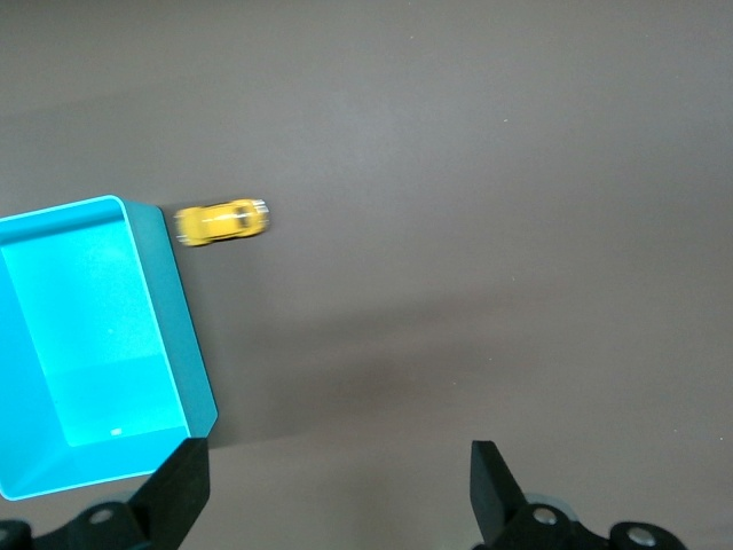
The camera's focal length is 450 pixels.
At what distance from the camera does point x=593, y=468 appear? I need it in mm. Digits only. 618
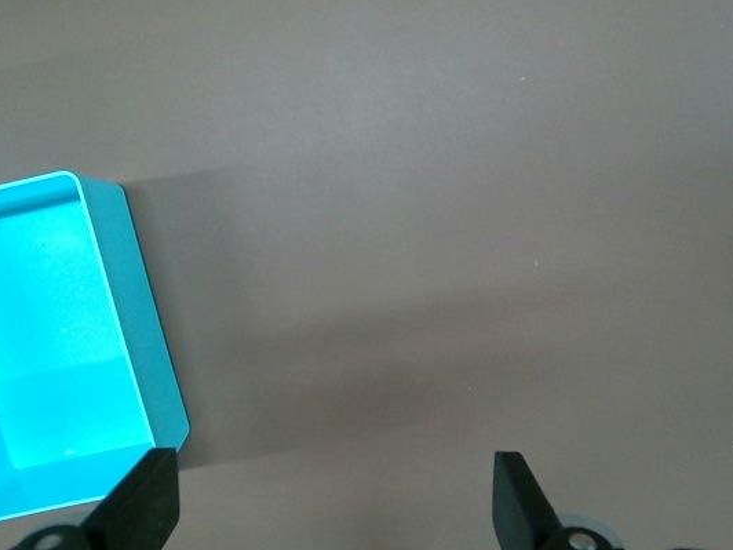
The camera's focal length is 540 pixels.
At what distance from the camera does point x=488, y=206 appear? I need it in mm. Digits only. 579
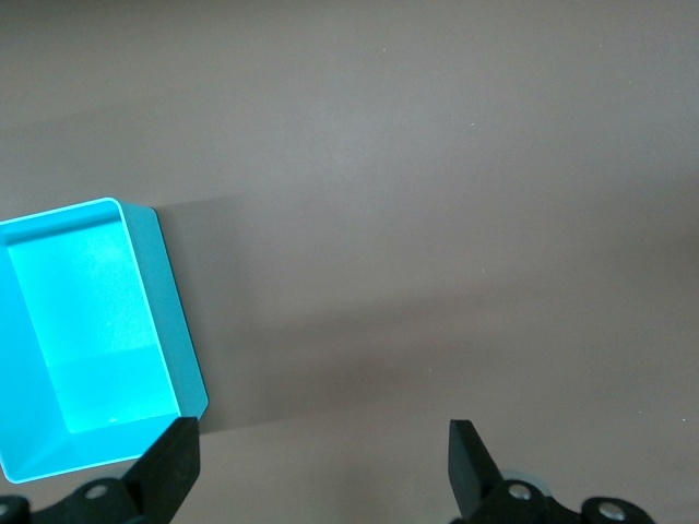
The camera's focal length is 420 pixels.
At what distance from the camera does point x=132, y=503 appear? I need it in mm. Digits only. 100
